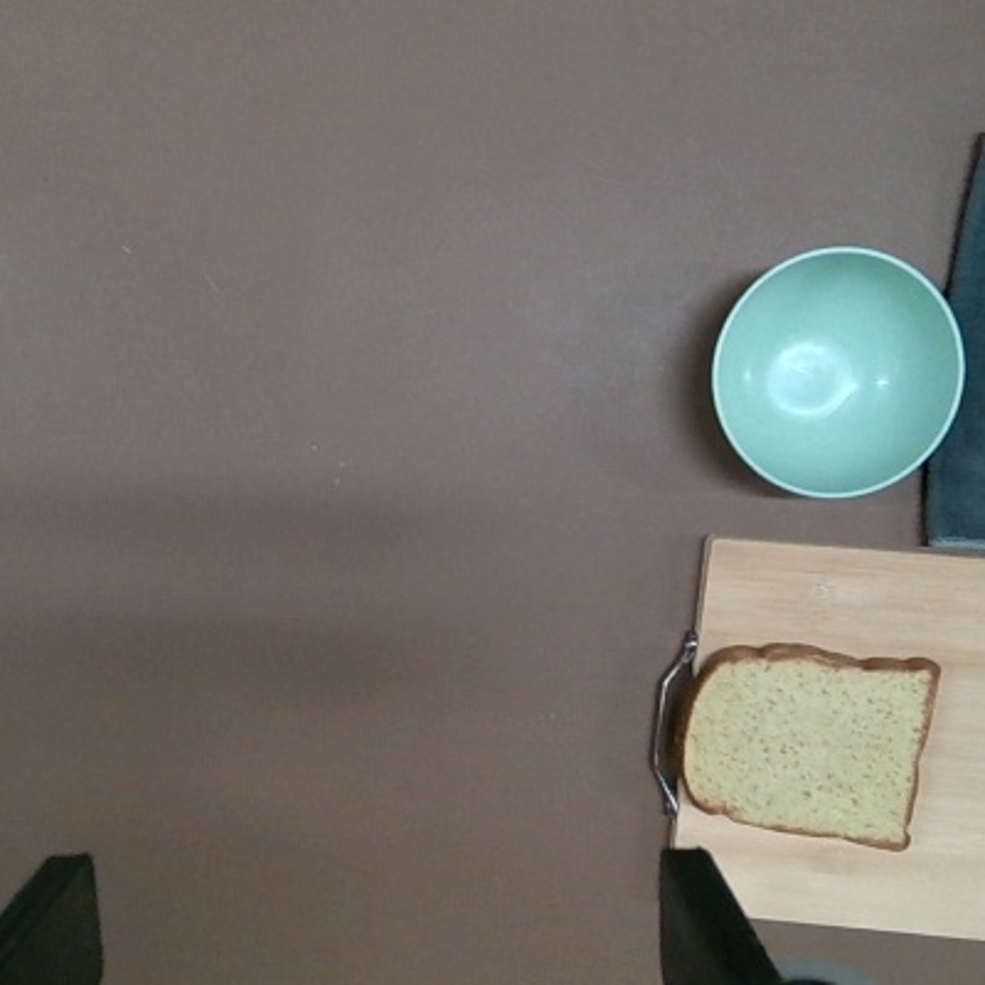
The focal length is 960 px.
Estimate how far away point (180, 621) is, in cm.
59.6
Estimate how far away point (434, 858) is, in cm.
60.7
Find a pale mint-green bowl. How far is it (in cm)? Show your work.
Position in the image: (840, 353)
Edges: (748, 462), (929, 281)
Span in the image = √((929 − 748)² + (462 − 281)²) = 256 px
Actual span ≈ 13.3 cm
Depth = focal length × actual span / span in the image = 960 × 13.3 / 256 = 49.9 cm
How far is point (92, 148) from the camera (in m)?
0.565
